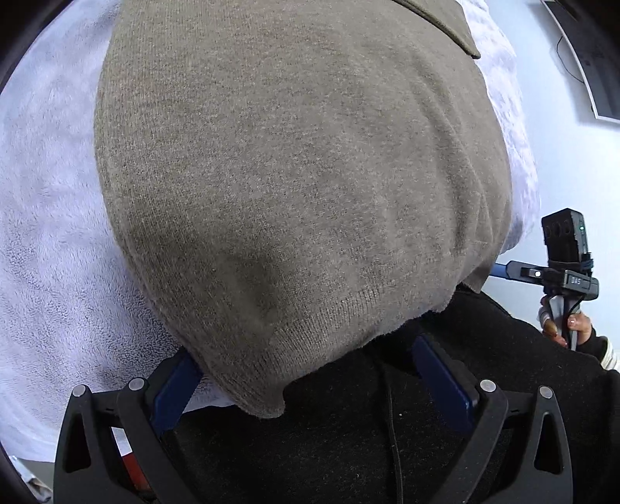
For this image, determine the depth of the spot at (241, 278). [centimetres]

9.2

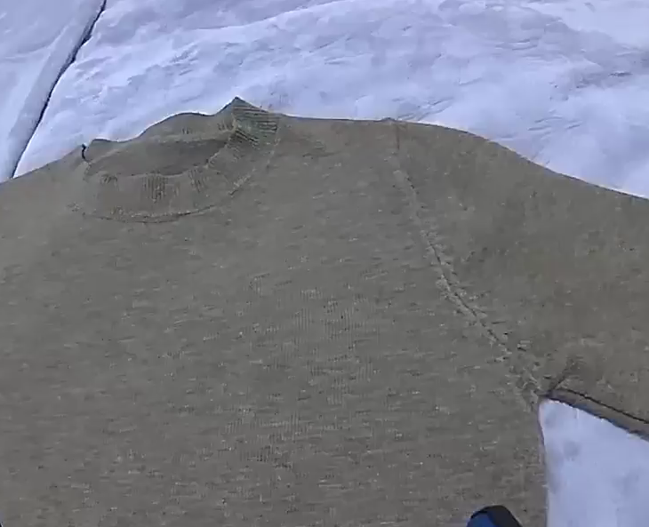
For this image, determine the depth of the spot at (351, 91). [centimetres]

39.1

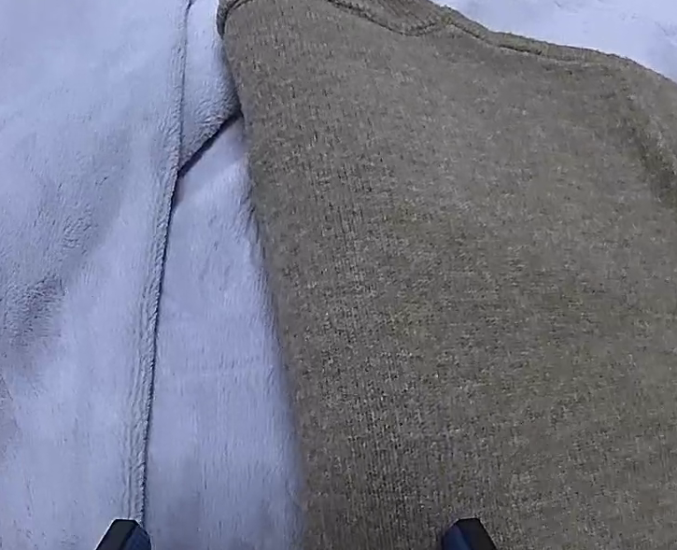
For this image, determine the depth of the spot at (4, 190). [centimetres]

17.5

